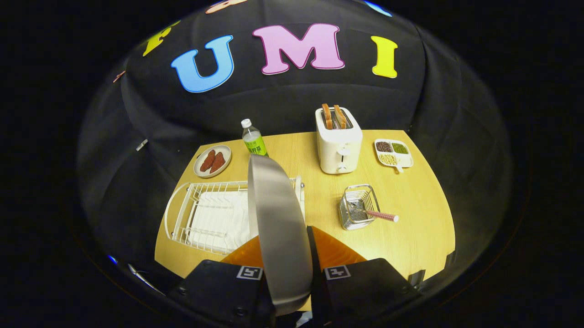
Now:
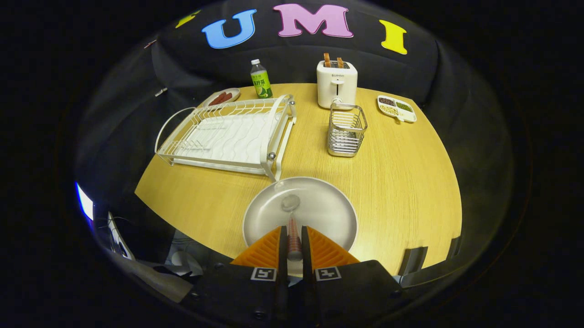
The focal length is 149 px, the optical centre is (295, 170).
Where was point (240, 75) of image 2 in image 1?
[225, 125]
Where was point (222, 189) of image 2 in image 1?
hidden
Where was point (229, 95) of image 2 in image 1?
[220, 157]
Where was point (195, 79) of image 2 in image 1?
[176, 128]
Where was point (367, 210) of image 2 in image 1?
hidden
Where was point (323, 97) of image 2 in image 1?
[327, 165]
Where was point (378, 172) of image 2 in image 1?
[386, 235]
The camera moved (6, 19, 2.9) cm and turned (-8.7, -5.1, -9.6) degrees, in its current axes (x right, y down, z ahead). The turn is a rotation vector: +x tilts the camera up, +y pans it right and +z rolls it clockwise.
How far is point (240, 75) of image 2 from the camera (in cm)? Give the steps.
Match in image 1: (225, 125)
Lens distortion: too large to triangulate
Estimated depth ≈ 62.3 cm
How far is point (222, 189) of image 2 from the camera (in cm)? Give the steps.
Match in image 1: hidden, so can't triangulate
Estimated depth ≈ 30.9 cm
